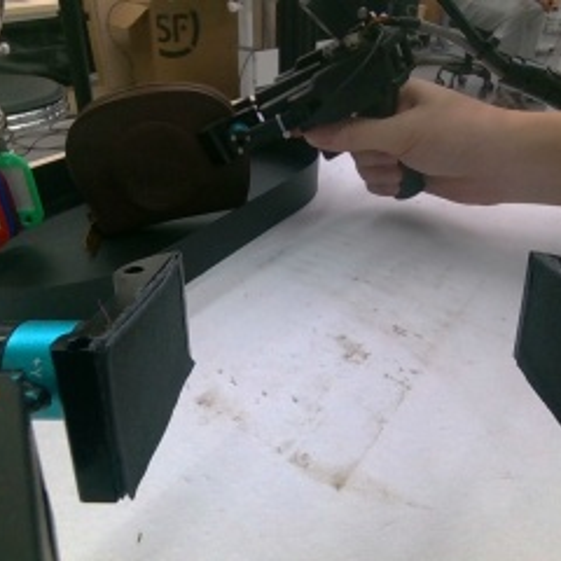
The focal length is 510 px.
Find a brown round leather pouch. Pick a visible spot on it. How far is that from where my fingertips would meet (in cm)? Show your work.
Where the fingertips would meet: pixel (352, 314), depth ≈ 11.4 cm
Brown round leather pouch: pixel (148, 178), depth ≈ 31.0 cm
Forward = object depth - fingertip depth = 31.0 - 11.4 = 19.6 cm
Right of the fingertips ≈ -10.8 cm
Down from the fingertips ≈ -7.0 cm
Distance = sqrt(forward^2 + right^2 + down^2) = sqrt(19.6^2 + (-10.8)^2 + (-7.0)^2) = 23.4 cm
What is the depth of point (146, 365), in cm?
8.5
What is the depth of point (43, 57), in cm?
247.0
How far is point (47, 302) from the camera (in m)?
0.243
